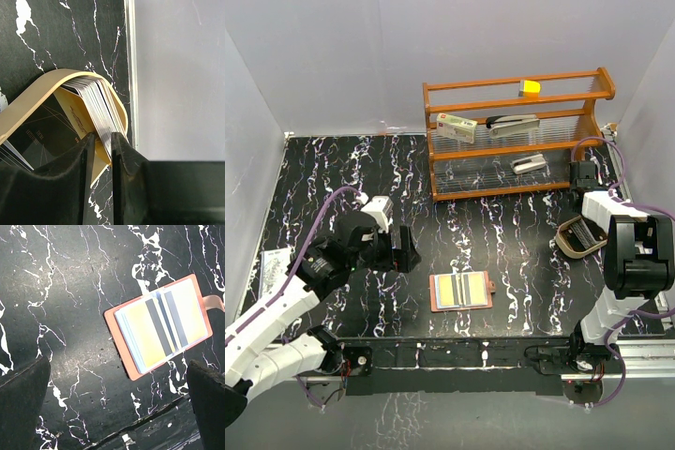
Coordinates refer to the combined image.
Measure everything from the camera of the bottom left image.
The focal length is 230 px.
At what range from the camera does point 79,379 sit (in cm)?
30.5

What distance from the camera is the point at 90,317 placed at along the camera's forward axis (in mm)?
302

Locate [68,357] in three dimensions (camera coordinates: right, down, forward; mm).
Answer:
(-56, 25, 297)

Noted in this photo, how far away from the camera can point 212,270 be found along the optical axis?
365 millimetres

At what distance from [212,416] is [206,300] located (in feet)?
0.951

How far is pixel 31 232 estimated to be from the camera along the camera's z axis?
270 millimetres

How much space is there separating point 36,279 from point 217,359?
30.6cm

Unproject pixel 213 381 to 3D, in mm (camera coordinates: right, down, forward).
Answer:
(47, 20, 105)

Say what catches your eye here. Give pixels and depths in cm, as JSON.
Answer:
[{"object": "card holder", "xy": [119, 346], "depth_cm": 31.5}, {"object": "tabletop", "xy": [24, 280], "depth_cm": 27.2}]

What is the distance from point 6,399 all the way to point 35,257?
0.220 metres

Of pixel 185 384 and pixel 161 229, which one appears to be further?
pixel 185 384

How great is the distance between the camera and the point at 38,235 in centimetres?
27.3

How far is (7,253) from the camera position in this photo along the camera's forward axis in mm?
263

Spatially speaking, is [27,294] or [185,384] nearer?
[27,294]

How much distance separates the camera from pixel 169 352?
33.5cm

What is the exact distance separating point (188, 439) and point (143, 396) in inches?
4.53

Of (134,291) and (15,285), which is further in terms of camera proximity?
(134,291)

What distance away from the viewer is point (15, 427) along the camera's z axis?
104 millimetres
